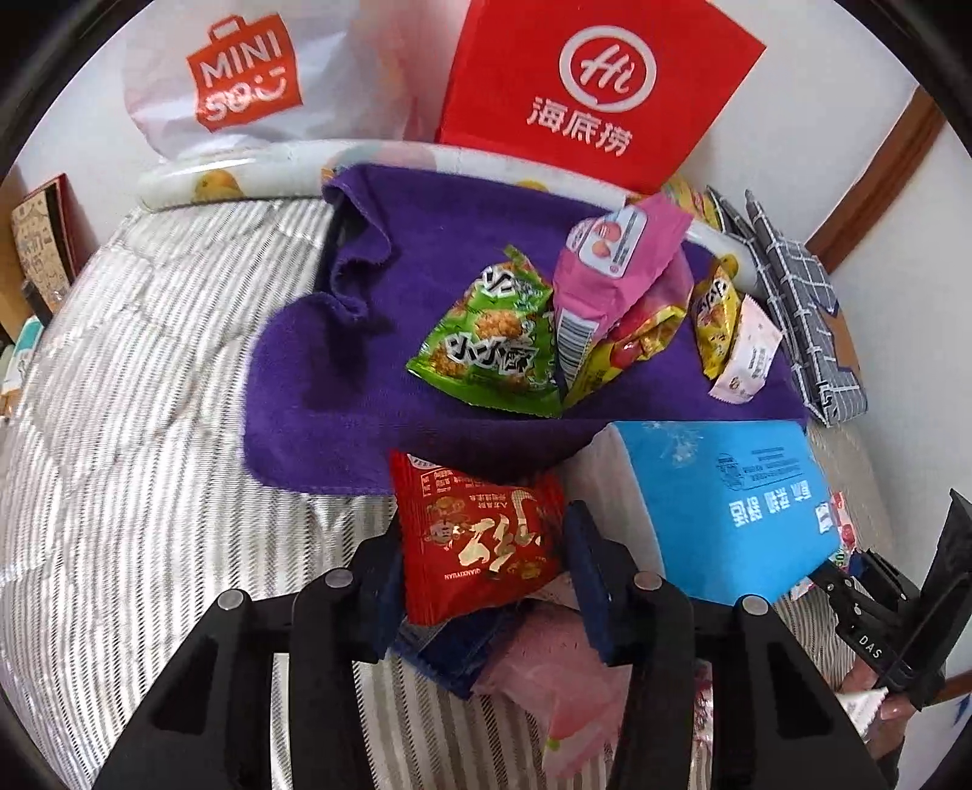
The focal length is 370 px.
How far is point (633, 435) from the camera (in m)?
0.123
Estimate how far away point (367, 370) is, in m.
0.163
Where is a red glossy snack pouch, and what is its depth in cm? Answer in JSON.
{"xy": [477, 541], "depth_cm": 10.1}
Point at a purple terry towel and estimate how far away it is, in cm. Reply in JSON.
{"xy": [332, 396], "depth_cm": 12.8}
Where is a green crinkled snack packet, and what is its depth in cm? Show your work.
Position in the image: (487, 352)
Edge pixels: (471, 404), (550, 300)
Size in the image = √((550 - 471)² + (404 - 300)²) = 131 px
Actual size ≈ 5.7 cm
Depth = focal length · actual size / size in the image = 370 · 5.7 / 131 = 16.1 cm
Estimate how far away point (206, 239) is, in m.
0.182
